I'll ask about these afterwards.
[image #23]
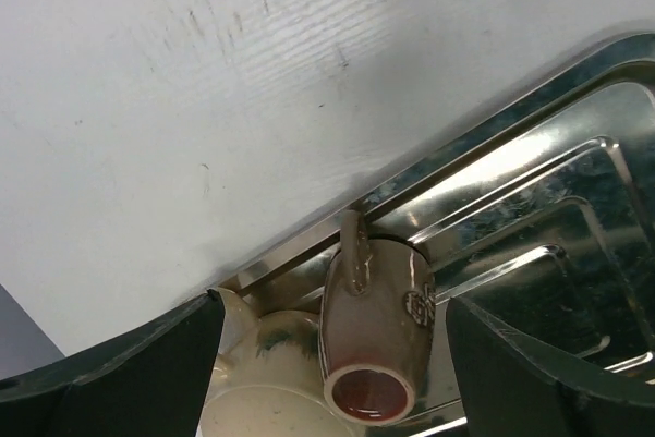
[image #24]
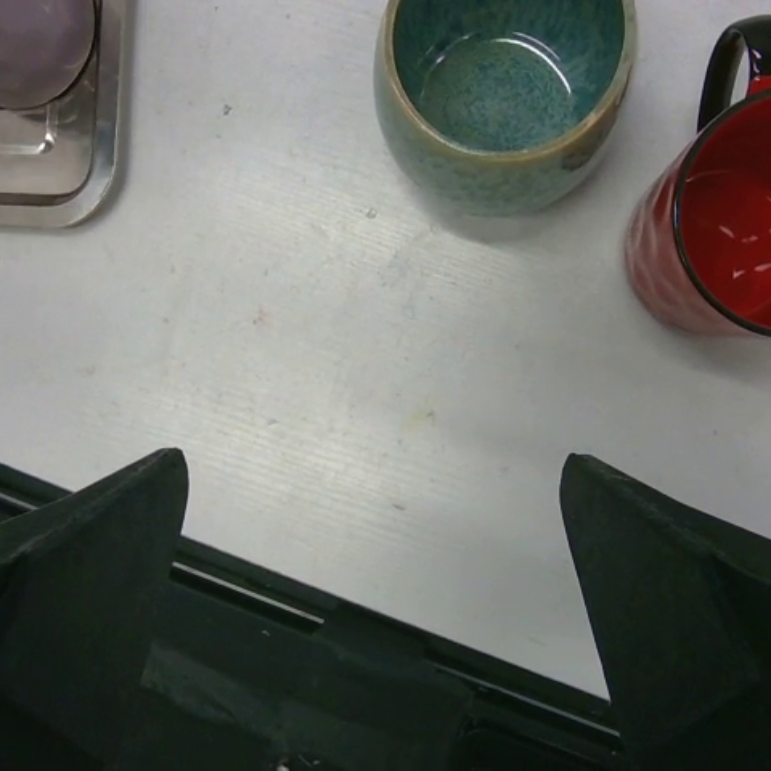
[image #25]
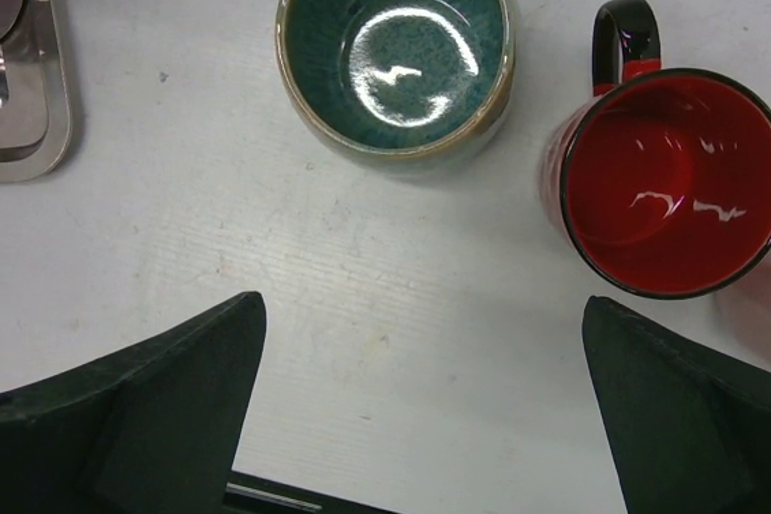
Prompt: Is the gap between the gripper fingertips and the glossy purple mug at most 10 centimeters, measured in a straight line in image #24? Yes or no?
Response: No.

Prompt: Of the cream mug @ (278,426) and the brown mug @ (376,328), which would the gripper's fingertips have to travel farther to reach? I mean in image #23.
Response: cream mug

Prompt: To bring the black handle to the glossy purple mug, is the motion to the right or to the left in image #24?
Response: left

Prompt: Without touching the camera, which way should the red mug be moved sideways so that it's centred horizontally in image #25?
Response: left

